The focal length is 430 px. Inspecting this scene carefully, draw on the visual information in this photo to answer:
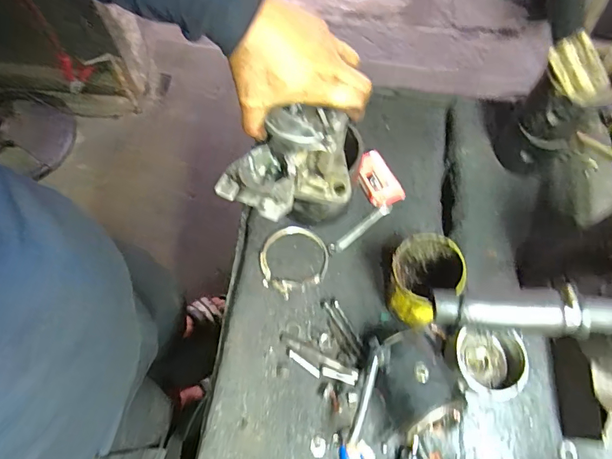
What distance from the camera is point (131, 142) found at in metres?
1.417

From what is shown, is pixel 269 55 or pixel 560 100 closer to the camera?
pixel 269 55

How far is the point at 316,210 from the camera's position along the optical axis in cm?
53.2

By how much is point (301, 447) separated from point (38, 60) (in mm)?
1293

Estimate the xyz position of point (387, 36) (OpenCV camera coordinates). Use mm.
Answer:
(349, -825, 1829)

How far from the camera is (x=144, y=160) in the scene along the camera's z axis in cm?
140.7

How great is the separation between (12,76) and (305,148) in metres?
1.331

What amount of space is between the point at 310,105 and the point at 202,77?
118.3 centimetres

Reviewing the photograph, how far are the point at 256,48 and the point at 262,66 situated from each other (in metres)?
0.016

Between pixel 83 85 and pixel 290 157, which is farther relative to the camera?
pixel 83 85

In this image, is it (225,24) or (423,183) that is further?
(423,183)

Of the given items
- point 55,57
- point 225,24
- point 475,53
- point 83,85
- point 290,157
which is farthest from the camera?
point 475,53

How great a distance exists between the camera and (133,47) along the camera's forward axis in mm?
1296

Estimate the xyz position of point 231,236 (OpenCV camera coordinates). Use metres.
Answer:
(-0.227, 0.023, 1.322)

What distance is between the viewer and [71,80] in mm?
1353

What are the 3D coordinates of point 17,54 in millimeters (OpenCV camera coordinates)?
(-806, -489, 1230)

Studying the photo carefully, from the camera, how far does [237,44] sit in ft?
1.199

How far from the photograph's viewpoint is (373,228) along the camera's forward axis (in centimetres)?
57.3

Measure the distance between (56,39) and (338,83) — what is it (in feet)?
3.636

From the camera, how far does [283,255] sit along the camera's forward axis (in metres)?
0.556

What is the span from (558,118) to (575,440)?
360 millimetres

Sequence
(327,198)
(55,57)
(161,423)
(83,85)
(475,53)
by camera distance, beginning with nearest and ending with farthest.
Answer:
(327,198) → (161,423) → (55,57) → (83,85) → (475,53)

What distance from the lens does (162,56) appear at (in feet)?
4.732
